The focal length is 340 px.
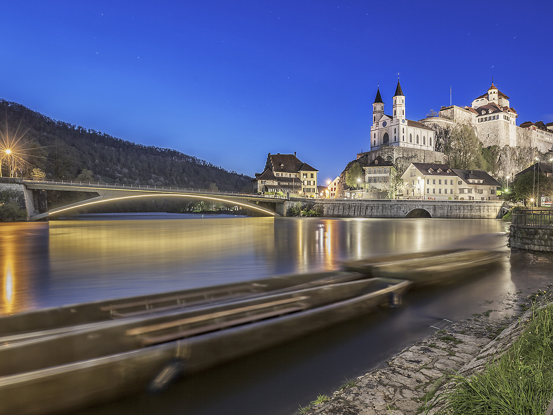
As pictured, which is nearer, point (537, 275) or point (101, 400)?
point (101, 400)

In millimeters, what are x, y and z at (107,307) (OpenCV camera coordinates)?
(-3417, 2044, 7104)

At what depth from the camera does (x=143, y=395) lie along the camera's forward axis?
5.07 metres

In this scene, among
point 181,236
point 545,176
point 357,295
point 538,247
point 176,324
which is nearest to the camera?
point 176,324

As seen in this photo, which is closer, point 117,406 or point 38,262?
point 117,406

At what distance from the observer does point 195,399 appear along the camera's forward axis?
515 cm

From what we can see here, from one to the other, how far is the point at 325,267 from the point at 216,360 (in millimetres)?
12100

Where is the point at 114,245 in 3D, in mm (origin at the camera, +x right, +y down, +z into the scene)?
(-13047, 3110, 28226)

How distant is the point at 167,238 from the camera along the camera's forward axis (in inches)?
1371

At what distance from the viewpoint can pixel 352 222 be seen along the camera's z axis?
56564mm

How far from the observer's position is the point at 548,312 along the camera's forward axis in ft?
16.8

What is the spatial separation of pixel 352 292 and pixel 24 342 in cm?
691

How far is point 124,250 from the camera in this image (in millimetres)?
25283

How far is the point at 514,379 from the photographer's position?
3.00 m

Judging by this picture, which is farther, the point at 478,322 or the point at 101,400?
the point at 478,322

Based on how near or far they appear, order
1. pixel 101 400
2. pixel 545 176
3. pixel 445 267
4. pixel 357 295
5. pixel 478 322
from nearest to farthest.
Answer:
1. pixel 101 400
2. pixel 478 322
3. pixel 357 295
4. pixel 445 267
5. pixel 545 176

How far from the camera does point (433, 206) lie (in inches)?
2547

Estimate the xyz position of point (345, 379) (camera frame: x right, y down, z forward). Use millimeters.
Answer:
(1151, 2834, 5520)

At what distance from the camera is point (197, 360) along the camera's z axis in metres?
5.64

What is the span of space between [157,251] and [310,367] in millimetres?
20666

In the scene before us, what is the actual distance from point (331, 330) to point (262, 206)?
6854 centimetres

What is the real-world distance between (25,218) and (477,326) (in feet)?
201

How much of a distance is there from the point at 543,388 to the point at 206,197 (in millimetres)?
57193
